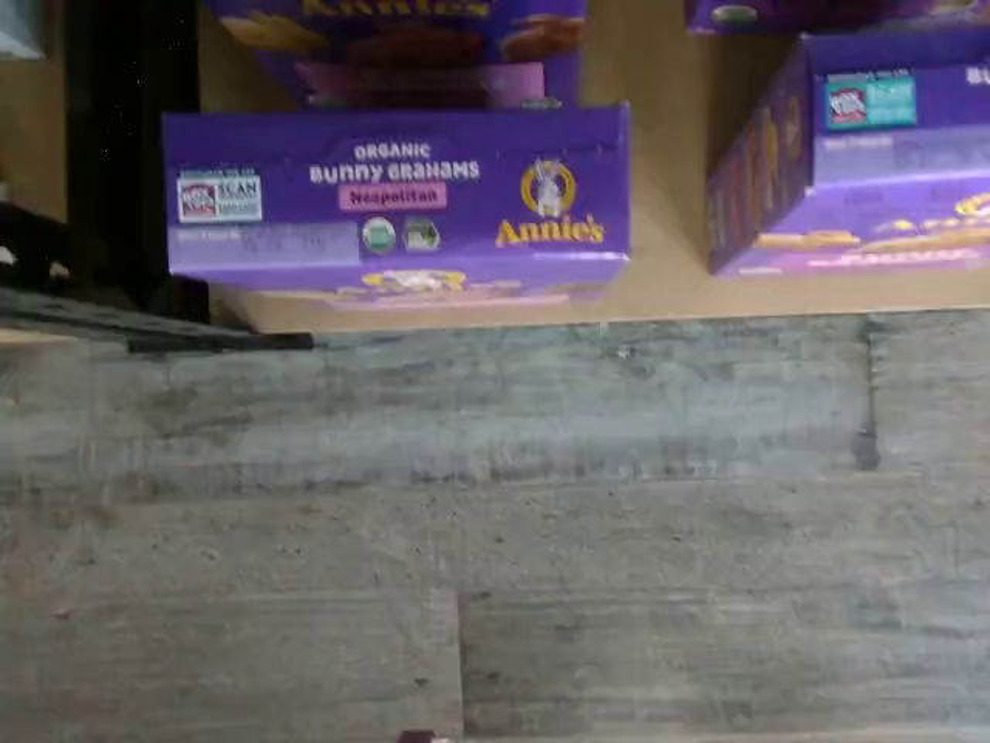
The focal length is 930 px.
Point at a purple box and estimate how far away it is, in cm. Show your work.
Position in the image: (404, 208)
Endpoints: (167, 212), (629, 202)
Size in the image = √((629 - 167)² + (212 - 202)²) = 462 px
Real size ≈ 13.5 cm
Depth = focal length × real size / size in the image = 930 × 13.5 / 462 = 27.2 cm
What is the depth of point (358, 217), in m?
0.27
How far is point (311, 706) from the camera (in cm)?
54.6
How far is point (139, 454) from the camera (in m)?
0.56
